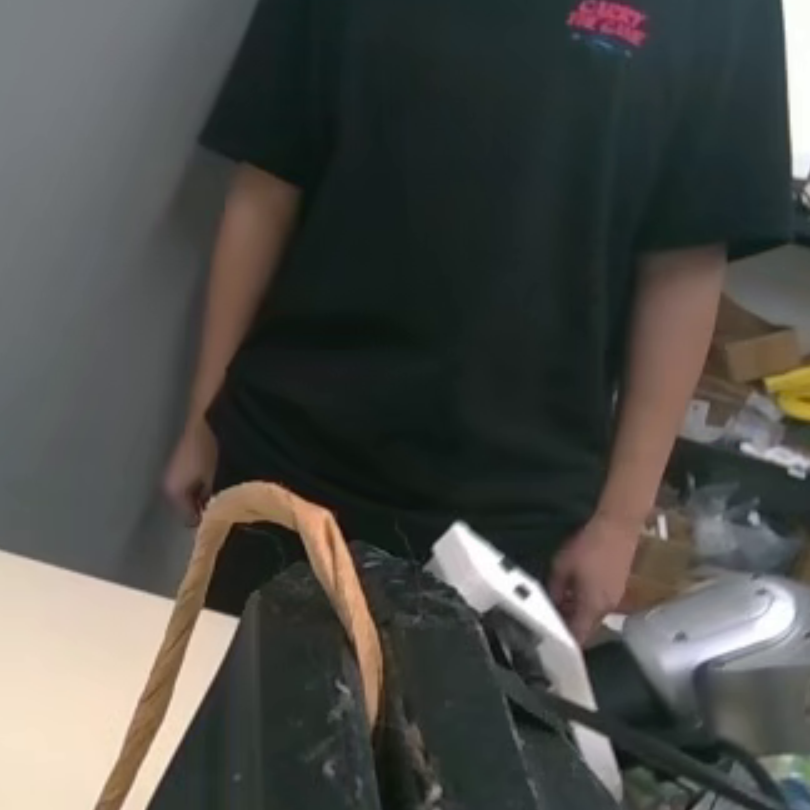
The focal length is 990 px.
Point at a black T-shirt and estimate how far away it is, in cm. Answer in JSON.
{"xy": [488, 211], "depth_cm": 84.2}
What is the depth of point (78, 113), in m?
0.850
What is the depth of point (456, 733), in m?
0.065
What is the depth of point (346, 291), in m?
0.886
